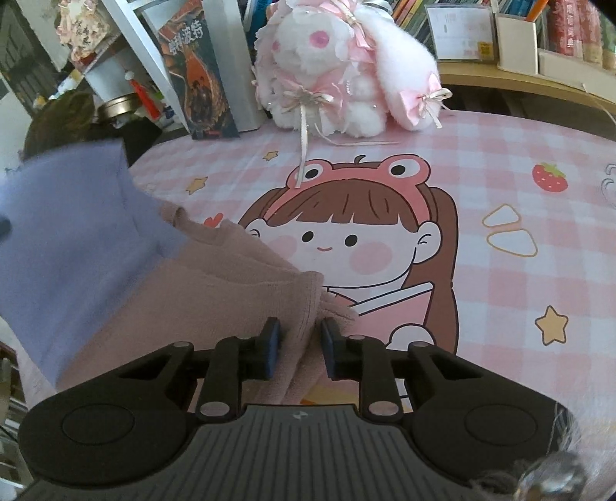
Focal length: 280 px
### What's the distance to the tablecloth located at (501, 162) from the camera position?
20 centimeters from the camera.

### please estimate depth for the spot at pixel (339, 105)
26 centimeters.

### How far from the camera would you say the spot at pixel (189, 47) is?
Depth: 32 centimeters.

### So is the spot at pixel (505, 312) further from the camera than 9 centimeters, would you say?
yes

